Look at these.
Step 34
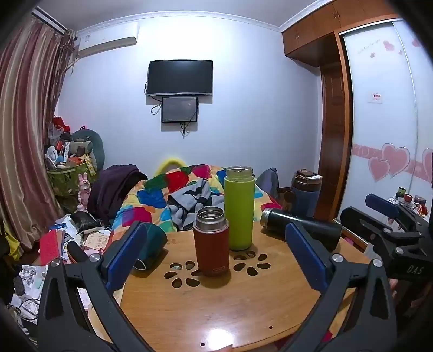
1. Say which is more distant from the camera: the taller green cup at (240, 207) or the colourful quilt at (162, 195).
The colourful quilt.
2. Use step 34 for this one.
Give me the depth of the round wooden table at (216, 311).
Approx. 19.6 cm.
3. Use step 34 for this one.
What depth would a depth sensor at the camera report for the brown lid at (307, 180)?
Approx. 36.0 cm.
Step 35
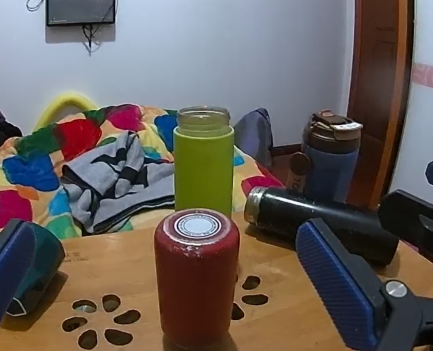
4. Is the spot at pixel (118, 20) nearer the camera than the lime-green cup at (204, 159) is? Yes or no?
No.
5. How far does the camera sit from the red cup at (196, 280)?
Approx. 20.7 cm.
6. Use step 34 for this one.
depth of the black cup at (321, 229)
Approx. 30.9 cm.
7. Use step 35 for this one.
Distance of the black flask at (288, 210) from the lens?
Approx. 40.0 cm.
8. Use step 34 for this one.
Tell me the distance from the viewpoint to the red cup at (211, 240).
Approx. 24.6 cm.
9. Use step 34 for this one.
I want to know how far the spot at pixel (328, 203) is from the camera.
Approx. 210.7 cm.
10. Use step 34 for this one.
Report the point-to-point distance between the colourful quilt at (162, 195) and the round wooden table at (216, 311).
Approx. 75.6 cm.
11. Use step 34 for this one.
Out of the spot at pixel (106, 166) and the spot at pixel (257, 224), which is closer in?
The spot at pixel (257, 224).
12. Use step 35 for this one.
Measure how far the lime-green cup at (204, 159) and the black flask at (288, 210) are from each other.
Approx. 15.3 cm.
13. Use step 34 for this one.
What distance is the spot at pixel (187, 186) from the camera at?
Approx. 91.6 cm.
